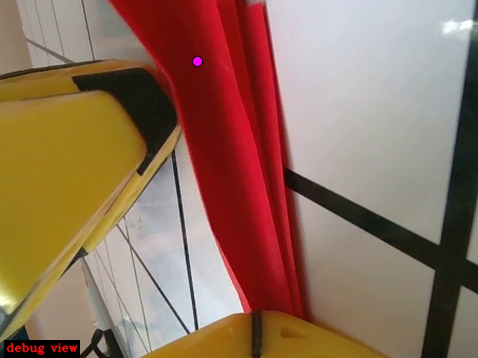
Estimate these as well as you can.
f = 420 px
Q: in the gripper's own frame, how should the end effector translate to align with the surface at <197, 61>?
0.013 meters to the left and 0.055 meters up

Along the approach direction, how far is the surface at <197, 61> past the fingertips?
around 0.025 meters

